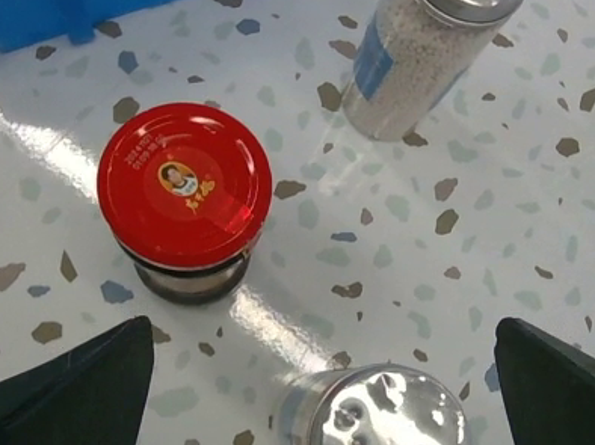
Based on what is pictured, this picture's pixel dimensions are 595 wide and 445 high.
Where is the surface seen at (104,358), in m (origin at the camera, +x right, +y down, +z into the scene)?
(-0.039, 0.028, 0.121)

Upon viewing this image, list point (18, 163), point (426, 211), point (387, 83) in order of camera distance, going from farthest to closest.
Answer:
point (426, 211), point (18, 163), point (387, 83)

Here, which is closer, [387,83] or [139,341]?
[139,341]

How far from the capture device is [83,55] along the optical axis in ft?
1.248

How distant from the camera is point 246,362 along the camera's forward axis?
34.6 centimetres

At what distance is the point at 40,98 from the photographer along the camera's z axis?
36.9 centimetres

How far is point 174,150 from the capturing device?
0.233 meters

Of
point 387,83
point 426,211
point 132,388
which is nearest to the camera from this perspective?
point 132,388

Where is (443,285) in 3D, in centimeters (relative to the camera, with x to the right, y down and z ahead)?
(9.4, 4.1, 37.6)

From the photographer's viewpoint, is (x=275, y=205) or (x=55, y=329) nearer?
(x=55, y=329)

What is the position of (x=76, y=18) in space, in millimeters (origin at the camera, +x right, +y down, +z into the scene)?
(-129, -119, 360)

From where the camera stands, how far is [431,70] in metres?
0.308

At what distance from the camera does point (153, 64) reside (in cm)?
38.6

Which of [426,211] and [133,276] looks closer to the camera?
[133,276]

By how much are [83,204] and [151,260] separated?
155 mm

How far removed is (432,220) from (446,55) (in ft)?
0.410

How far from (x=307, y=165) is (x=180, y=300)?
118mm

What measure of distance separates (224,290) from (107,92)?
145 millimetres

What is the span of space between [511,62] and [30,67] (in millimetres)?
321

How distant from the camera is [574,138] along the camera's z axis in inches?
16.50

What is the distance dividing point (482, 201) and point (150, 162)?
0.245 m

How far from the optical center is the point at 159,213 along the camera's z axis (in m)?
0.225

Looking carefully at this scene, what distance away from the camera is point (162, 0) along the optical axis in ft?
1.294
